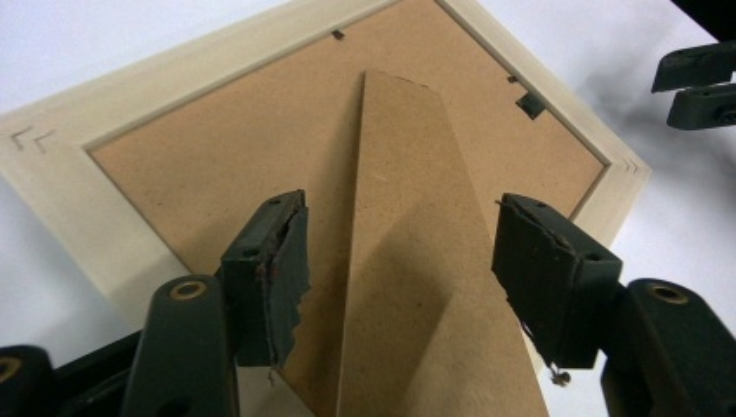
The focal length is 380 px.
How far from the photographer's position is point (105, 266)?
11.9 centimetres

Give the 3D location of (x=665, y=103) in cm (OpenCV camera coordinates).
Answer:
(23.4, -8.3, 29.4)

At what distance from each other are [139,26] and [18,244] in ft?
0.36

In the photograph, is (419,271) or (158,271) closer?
(419,271)

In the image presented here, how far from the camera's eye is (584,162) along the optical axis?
215mm

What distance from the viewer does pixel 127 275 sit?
12.0 cm

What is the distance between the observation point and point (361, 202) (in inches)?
4.99

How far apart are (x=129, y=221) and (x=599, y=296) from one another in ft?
0.45

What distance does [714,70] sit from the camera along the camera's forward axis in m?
0.22

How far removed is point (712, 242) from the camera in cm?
24.4

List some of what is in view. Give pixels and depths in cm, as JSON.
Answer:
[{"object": "backing board", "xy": [216, 164], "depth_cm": 14.9}]

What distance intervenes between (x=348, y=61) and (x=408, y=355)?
5.95 inches

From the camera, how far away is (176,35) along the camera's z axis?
0.600 feet

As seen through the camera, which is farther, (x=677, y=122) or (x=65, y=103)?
(x=677, y=122)

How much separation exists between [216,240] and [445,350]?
0.09 m

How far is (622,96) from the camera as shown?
0.28 m

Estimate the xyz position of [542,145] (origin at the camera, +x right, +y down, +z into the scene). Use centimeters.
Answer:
(9.7, -3.6, 20.9)

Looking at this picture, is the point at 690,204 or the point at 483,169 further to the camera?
the point at 690,204
